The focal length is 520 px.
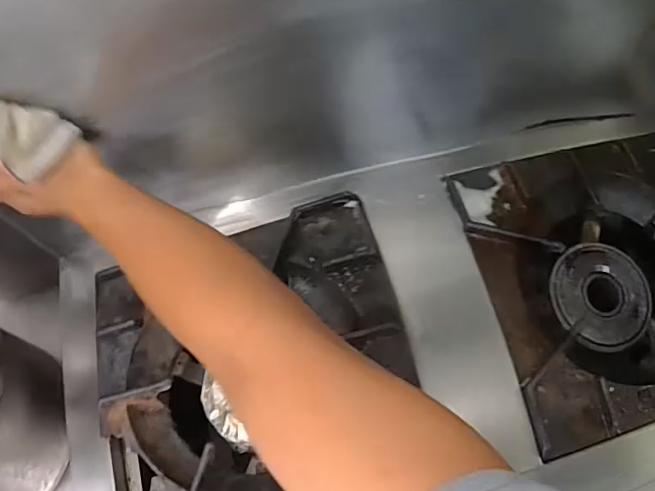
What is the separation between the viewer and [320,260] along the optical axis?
51.5 cm

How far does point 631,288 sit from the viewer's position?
52.2cm

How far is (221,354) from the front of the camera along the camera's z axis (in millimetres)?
284

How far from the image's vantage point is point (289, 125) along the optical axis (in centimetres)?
57.6

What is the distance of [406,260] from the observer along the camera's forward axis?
19.92 inches

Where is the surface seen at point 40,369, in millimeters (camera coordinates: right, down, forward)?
(-325, 132, 516)

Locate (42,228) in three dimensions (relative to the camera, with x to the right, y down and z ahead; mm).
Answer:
(-342, -32, 567)

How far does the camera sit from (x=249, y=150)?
0.571 meters

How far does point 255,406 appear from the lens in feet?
0.851

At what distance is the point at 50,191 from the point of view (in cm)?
39.4

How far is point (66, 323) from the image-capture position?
535mm

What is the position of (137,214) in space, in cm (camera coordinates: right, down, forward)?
(-13.3, -2.5, 35.4)
